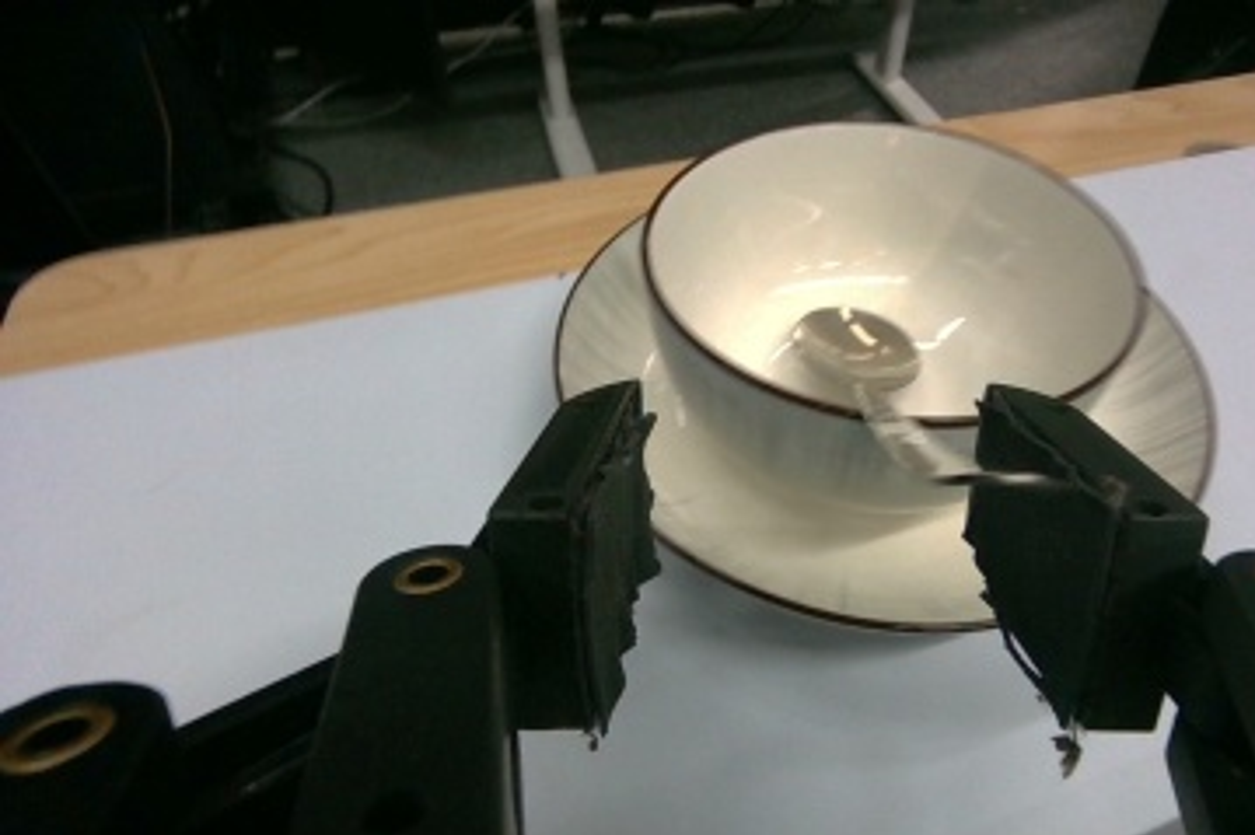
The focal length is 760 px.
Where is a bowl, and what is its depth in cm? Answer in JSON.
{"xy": [896, 221], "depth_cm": 21.2}
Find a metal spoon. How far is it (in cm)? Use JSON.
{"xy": [858, 347], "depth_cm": 21.2}
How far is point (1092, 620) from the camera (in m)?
0.077
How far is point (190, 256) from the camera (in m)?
0.305
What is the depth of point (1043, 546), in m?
0.085
